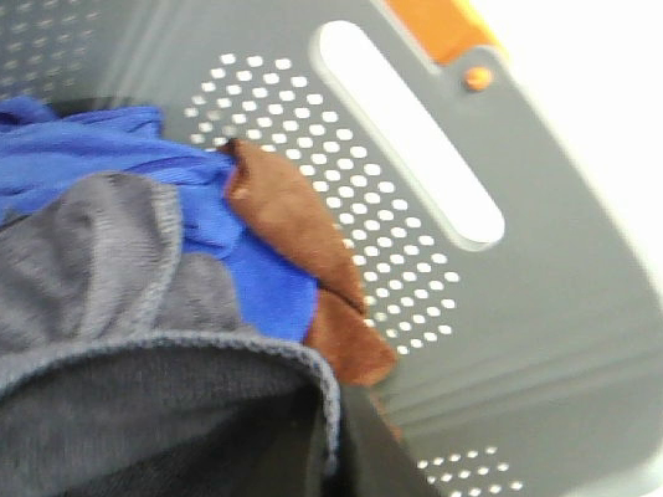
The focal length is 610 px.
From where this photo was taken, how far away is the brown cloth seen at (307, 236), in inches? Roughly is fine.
11 in.
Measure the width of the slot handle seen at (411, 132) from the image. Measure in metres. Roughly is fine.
0.03 m.
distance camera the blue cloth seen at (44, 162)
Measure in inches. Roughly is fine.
10 in.
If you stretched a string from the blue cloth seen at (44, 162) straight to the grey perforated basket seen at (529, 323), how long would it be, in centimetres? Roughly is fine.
21 cm.
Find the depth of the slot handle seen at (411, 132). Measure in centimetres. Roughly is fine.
26 cm.
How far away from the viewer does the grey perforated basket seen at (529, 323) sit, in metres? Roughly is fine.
0.26 m.
